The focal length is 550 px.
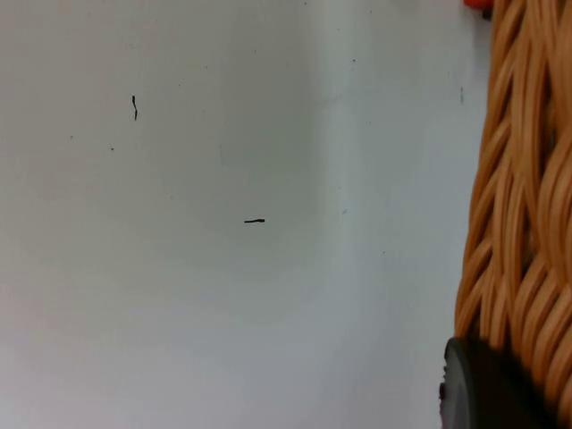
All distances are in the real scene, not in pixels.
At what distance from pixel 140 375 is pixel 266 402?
0.09m

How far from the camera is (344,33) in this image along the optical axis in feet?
1.20

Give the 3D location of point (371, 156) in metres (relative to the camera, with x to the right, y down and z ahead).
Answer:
(0.058, -0.048, 0.389)

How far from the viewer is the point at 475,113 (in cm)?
42.2

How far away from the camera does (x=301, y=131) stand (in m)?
0.36

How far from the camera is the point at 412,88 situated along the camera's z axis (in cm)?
39.5

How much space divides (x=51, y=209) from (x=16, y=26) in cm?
9.7

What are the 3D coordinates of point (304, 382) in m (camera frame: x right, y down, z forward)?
(0.011, 0.114, 0.394)

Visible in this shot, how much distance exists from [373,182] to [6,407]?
0.27m

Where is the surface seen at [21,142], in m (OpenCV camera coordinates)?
(-0.144, -0.044, 0.297)

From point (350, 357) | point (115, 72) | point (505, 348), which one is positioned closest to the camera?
point (505, 348)

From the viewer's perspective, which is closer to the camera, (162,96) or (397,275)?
(162,96)

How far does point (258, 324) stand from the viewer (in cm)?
37.2

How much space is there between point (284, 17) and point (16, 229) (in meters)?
0.20

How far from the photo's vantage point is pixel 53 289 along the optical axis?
31.4cm

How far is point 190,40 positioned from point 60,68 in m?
0.07

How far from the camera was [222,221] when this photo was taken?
35.0 centimetres

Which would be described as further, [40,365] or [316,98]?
[316,98]

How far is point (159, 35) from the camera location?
1.043 feet

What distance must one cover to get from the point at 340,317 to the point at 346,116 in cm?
14.4

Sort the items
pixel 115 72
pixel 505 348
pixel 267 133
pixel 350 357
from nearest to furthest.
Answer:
1. pixel 505 348
2. pixel 115 72
3. pixel 267 133
4. pixel 350 357

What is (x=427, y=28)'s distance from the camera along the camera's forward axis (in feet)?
1.29

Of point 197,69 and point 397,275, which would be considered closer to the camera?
point 197,69
